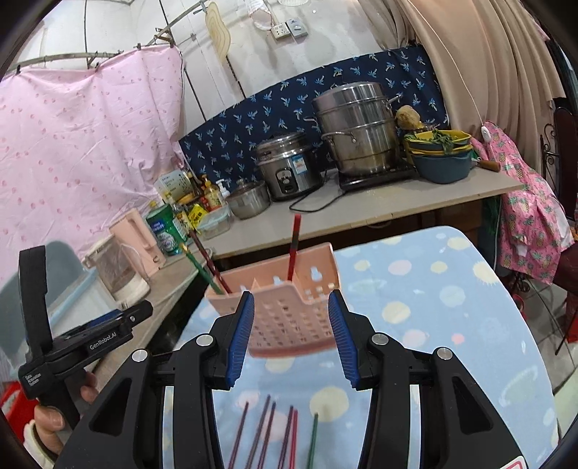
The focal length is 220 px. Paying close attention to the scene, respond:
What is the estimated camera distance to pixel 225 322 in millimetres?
91

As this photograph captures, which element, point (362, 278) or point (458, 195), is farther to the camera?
point (458, 195)

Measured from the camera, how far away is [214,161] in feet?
3.89

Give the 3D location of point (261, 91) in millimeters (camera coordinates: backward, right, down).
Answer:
(-919, -146, -746)

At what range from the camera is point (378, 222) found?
61.1 cm

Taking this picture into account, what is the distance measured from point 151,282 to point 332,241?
61.4cm

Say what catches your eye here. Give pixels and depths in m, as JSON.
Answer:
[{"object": "basket", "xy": [289, 318], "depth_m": 0.289}, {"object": "red chopstick", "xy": [294, 245], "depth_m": 0.249}]

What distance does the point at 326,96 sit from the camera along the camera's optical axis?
2.032 ft

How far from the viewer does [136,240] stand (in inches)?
25.69

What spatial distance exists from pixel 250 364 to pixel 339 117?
720 millimetres

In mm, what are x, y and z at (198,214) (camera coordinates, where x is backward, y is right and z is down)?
(-1024, -447, -135)

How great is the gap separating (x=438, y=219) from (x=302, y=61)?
3.313ft

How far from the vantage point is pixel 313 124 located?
974mm

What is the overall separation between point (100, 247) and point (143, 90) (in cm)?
88.1

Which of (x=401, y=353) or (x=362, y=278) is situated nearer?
(x=401, y=353)

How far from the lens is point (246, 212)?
90.9 centimetres

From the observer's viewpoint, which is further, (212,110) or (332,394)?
(212,110)

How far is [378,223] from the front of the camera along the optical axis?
610mm
